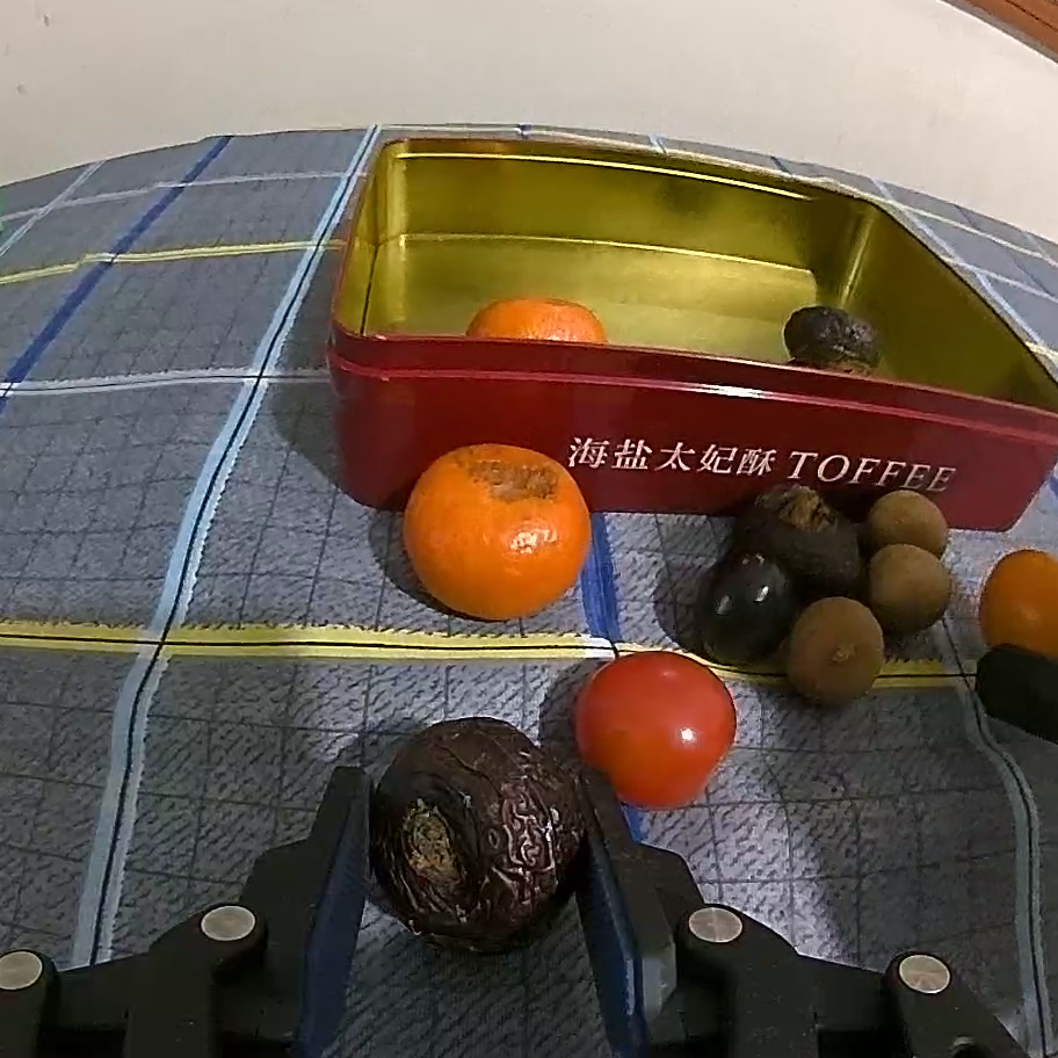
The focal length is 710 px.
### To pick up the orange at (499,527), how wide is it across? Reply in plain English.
About 4.0 centimetres across.

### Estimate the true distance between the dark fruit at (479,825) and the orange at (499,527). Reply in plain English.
Best guess: 6.8 centimetres.

